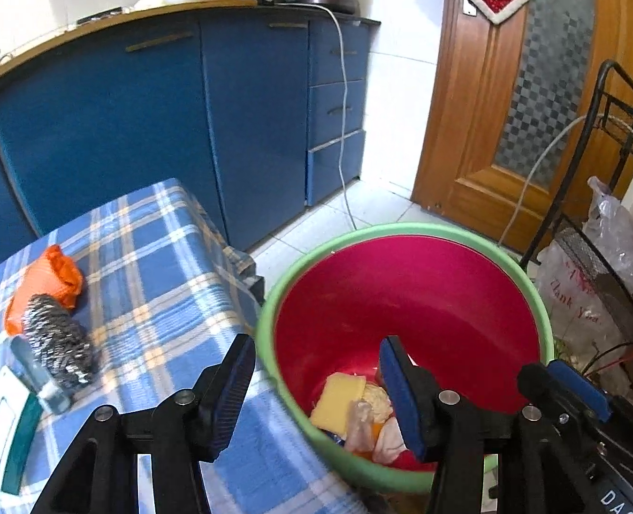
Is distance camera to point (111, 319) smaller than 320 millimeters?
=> Yep
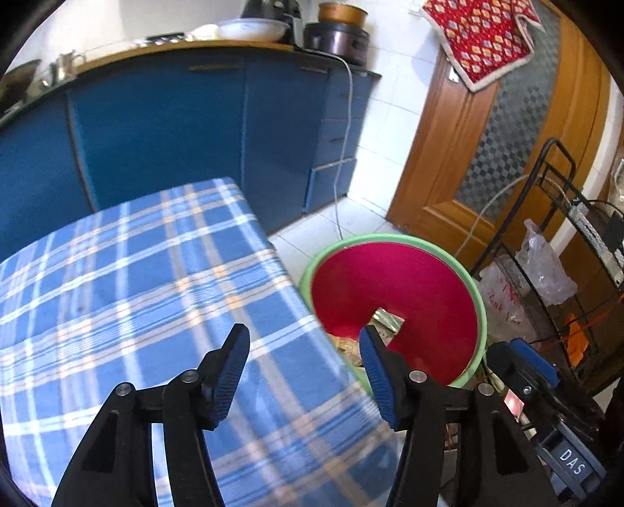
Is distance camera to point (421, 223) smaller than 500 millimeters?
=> Nope
